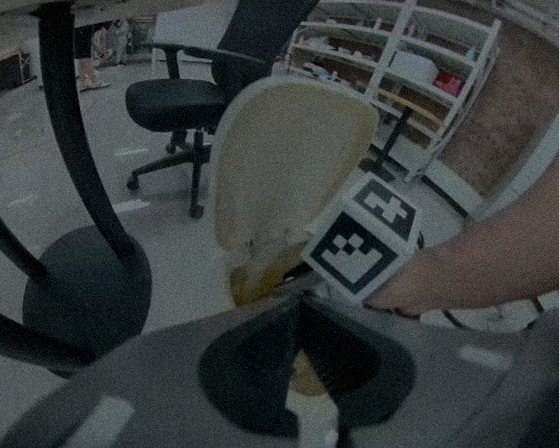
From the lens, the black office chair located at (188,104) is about 0.434m away.
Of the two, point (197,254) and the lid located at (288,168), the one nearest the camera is the lid located at (288,168).
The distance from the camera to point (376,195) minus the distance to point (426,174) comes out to -1.614m.
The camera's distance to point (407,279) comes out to 0.139m.
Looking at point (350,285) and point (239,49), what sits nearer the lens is point (350,285).
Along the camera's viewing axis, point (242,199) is 0.169m out.
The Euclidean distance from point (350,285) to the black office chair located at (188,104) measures 0.594m.
